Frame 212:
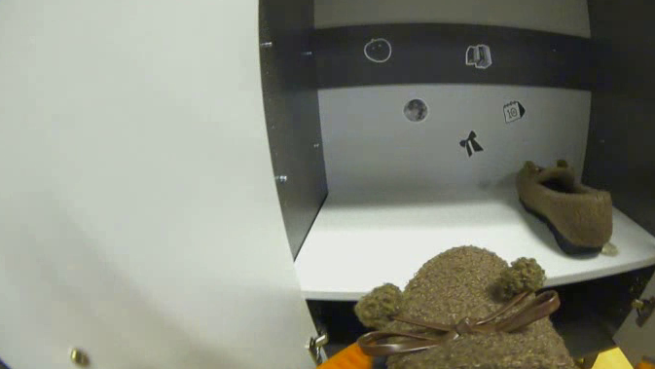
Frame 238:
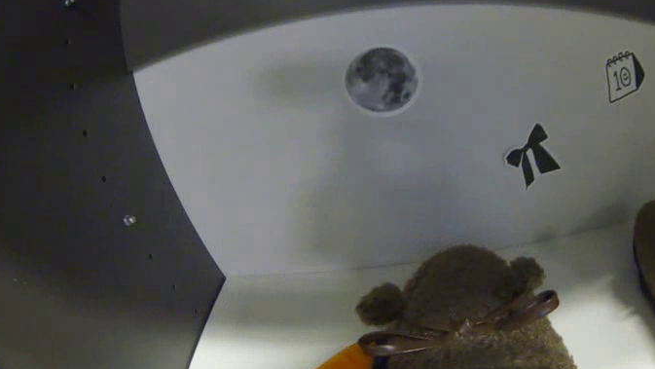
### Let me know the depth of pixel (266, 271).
251mm

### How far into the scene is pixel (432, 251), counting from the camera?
222mm

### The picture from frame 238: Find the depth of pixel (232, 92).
172mm

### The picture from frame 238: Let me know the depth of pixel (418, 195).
197mm

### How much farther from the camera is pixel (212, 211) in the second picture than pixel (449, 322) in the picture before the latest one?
121mm

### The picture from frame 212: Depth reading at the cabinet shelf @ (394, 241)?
380mm

